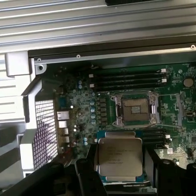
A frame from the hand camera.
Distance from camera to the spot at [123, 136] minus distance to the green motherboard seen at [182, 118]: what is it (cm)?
-19.0
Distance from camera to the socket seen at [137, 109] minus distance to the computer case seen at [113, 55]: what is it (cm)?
14.2
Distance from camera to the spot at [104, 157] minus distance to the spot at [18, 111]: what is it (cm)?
-8.9
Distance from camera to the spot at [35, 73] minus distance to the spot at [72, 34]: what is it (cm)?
-17.4
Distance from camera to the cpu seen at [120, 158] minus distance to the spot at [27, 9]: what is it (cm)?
-26.2
